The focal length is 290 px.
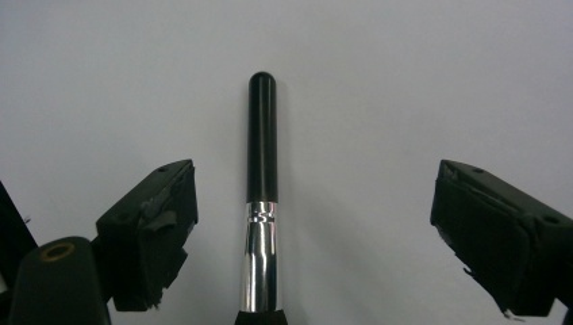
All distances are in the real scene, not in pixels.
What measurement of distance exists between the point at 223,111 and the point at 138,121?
0.172 feet

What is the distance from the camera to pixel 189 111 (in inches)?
7.17

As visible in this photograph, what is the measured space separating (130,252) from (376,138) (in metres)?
0.148

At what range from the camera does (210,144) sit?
0.578ft

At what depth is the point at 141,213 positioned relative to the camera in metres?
0.067

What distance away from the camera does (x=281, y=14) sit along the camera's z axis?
0.204m

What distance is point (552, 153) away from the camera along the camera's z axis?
176 millimetres

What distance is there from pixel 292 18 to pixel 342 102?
0.072 meters

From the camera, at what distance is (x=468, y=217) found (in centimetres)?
7.8

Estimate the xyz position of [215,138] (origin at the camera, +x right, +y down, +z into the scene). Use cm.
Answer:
(-4.2, -1.4, 17.7)

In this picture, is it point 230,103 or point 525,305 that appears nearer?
point 525,305

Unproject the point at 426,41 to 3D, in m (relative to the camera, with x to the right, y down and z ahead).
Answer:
(0.095, -0.082, 0.198)

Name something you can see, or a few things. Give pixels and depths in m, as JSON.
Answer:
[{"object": "brush", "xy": [261, 142], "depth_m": 0.160}]

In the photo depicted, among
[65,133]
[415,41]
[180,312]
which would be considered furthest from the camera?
[415,41]

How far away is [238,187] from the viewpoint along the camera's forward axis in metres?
0.169

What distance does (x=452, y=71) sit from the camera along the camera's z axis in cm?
19.2

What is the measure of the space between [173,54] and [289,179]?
11.4 centimetres
